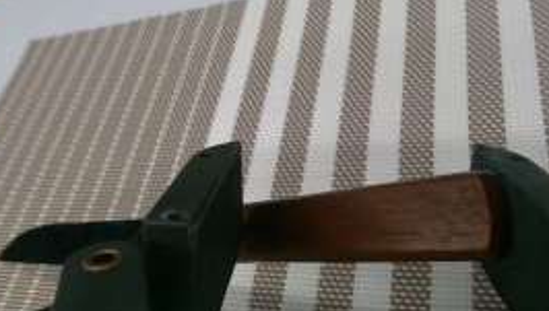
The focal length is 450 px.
Question: Estimate the camera's range to the spot at (42, 182).
A) 15.3in
B) 48.7in
C) 8.6in
D) 27.3in
Answer: C

Question: Estimate the camera's range to the spot at (366, 3).
A) 2.0in
B) 7.5in
C) 14.6in
D) 3.9in
Answer: B

Question: Estimate the camera's range to the spot at (155, 225).
A) 0.7in
B) 1.8in
C) 2.9in
D) 1.1in
Answer: C

Question: Estimate the camera's range to the spot at (401, 44).
A) 6.8in
B) 4.5in
Answer: A

Question: Estimate the camera's range to the spot at (240, 287).
A) 2.9in
B) 1.4in
C) 6.0in
D) 12.3in
Answer: C

Question: Estimate the camera's range to the spot at (277, 58).
A) 4.4in
B) 7.7in
Answer: B

Question: What's the z-distance of the spot at (102, 279) from the camera?
A) 2.6in
B) 1.6in
Answer: A

